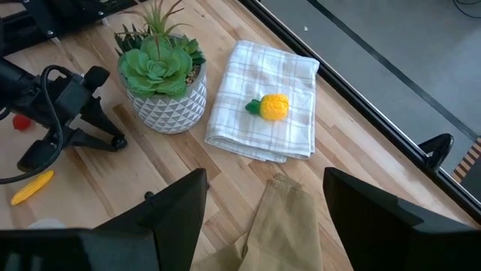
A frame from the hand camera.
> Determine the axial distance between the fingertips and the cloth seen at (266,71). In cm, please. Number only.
44.1
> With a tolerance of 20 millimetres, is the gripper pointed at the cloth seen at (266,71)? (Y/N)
N
